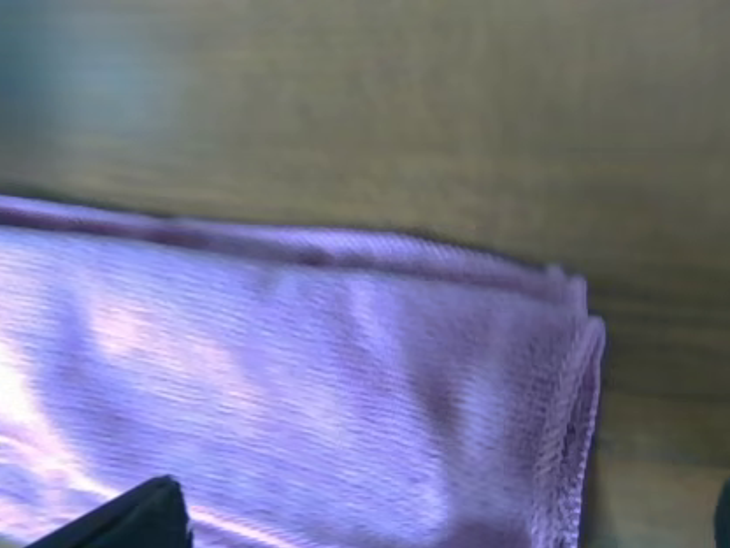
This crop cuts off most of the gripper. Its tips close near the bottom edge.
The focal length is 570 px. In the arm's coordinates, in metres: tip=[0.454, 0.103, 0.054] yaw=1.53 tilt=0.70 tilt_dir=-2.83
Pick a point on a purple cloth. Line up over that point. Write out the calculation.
Purple cloth: at (344, 374)
Going straight down, the gripper lands at: (501, 496)
Offset right in the image ≈ -0.041 m
Offset up in the image ≈ 0.030 m
Image right, in the arm's axes = (cos(yaw), sin(yaw)) = (cos(1.53), sin(1.53)) = (0.041, 0.999)
Image up, in the arm's axes = (-sin(yaw), cos(yaw)) = (-0.999, 0.041)
Move = offset right × image right + offset up × image up = -0.041 × (0.041, 0.999) + 0.030 × (-0.999, 0.041) = (-0.032, -0.040) m
Target = tip + move = (0.454, 0.103) + (-0.032, -0.040) = (0.422, 0.063) m
Distance to move = √((-0.032)² + (-0.040)²) = 0.051 m
Already lined up (within 0.02 m)? 0.051 ≥ 0.02, so no
